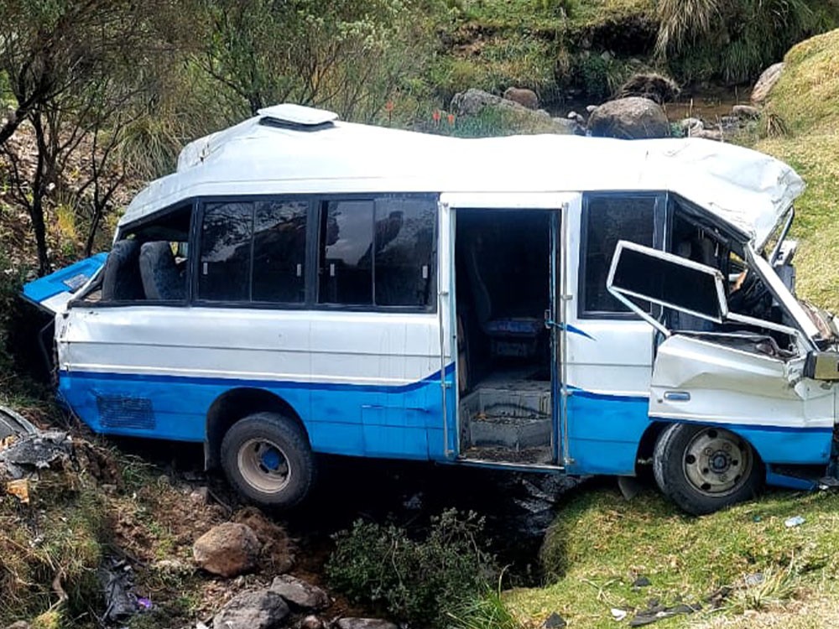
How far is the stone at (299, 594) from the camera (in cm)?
605.5
